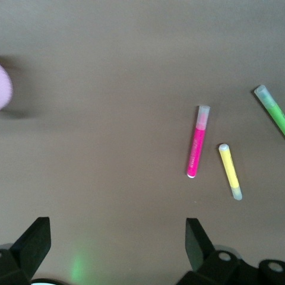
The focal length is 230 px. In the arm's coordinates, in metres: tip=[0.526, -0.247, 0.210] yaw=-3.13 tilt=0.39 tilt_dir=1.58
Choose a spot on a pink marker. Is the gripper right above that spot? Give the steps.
Pink marker: at (197, 142)
Where the gripper would land: (124, 120)
Error right in the picture ~ 0.116 m
Error up in the picture ~ -0.037 m
Picture right, in the arm's axes = (cos(yaw), sin(yaw)) = (cos(-3.13), sin(-3.13)) = (-1.000, -0.012)
Picture up, in the arm's axes = (-sin(yaw), cos(yaw)) = (0.012, -1.000)
Move = error right * picture right + error up * picture up = 0.116 * (-1.000, -0.012) + (-0.037) * (0.012, -1.000) = (-0.116, 0.036) m
New position = tip + move = (0.526, -0.247) + (-0.116, 0.036) = (0.410, -0.211) m
Distance to move = sqrt((-0.116)**2 + 0.036**2) = 0.121 m
Lined up (within 0.02 m)? 0.121 >= 0.02, so no
